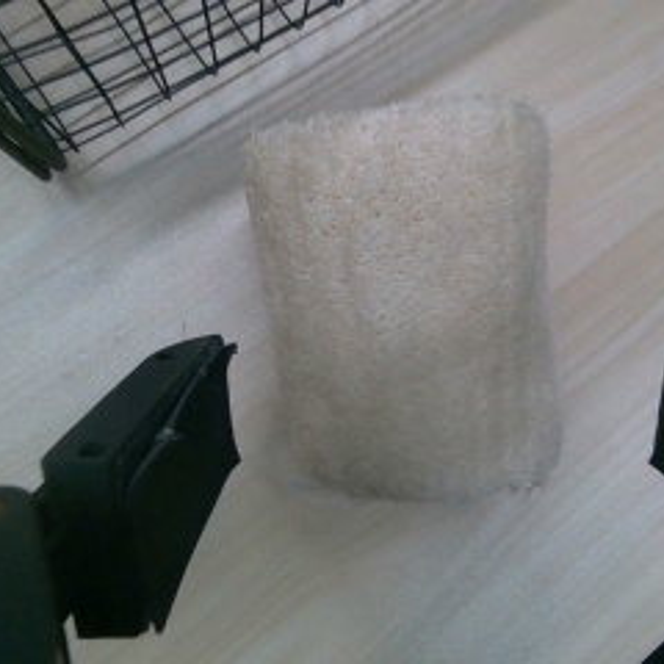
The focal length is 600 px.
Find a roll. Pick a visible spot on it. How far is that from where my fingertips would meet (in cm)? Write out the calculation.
Where the fingertips would meet: pixel (438, 372), depth ~ 11.4 cm
Roll: pixel (405, 294), depth ~ 10.8 cm
Ahead = object depth - fingertip depth = 10.8 - 11.4 = -0.6 cm
Right of the fingertips ~ -0.6 cm
Down from the fingertips ~ -1.4 cm
Straight-line distance = sqrt(ahead**2 + right**2 + down**2) = sqrt((-0.6)**2 + (-0.6)**2 + (-1.4)**2) = 1.6 cm
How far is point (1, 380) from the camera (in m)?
0.15
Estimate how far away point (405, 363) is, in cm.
10.9
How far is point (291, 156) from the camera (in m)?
0.11
